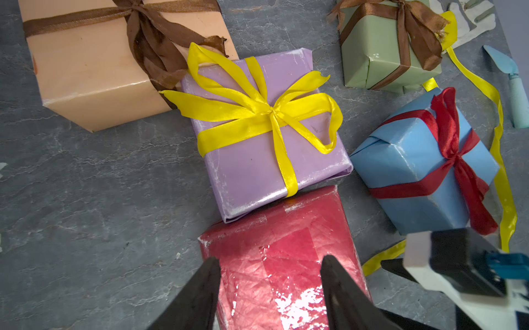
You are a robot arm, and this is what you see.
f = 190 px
Q1. the 3d offset from hand to the lilac box seen at (258, 176) in hand frame
A1. 0.7 cm to the left, 0.4 cm up and 7.8 cm forward

Q2. How far in the gripper's pointing direction does the tied yellow bow seen at (269, 111) lie beyond the fingertips?
A. 10.9 cm
B. 7.2 cm
A2. A

Q3. Give the horizontal offset in the image from the fingertips to the tied yellow bow seen at (269, 111).
A3. 0.2 cm to the right

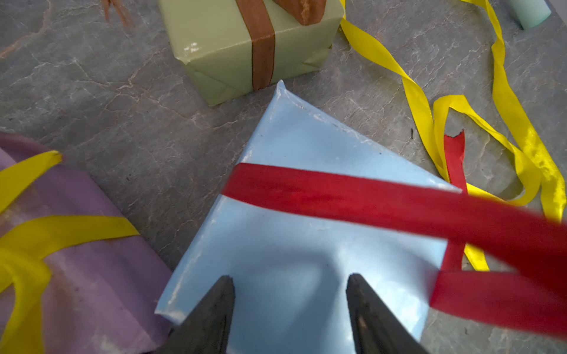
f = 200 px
Q4. the 3d offset from hand to the loose yellow ribbon seen at (379, 57) in hand frame
A. 10.1 cm to the left, 9.7 cm down and 18.4 cm forward
B. 10.1 cm to the right, 9.7 cm down and 18.4 cm forward
C. 10.1 cm to the left, 9.7 cm up and 18.4 cm forward
D. 10.1 cm to the right, 9.7 cm up and 18.4 cm forward
A4. D

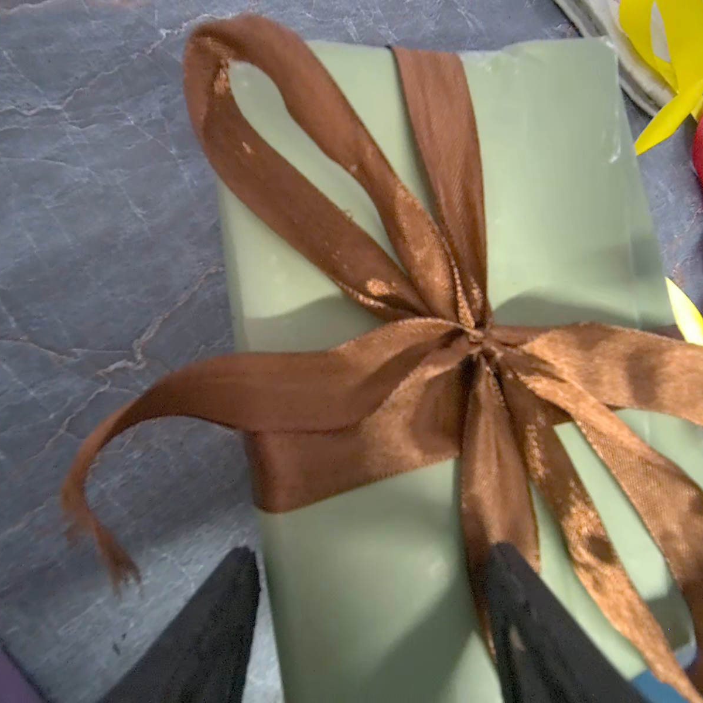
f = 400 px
Q5. the 3d offset from hand to the olive green box seen at (556, 183) in hand frame
A. 5.9 cm to the right, 7.5 cm down and 6.5 cm forward
B. 5.9 cm to the left, 7.5 cm up and 6.5 cm forward
C. 5.9 cm to the left, 7.5 cm down and 6.5 cm forward
D. 5.9 cm to the right, 7.5 cm up and 6.5 cm forward
A5. D

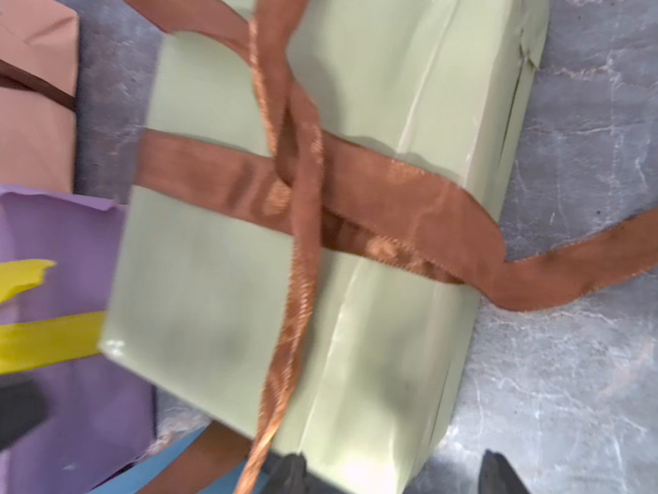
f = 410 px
Q6. the 3d offset from hand to the lilac box seen at (53, 246) in hand frame
A. 15.5 cm to the left, 0.3 cm up and 10.5 cm forward
B. 15.5 cm to the right, 0.3 cm up and 10.5 cm forward
A6. A

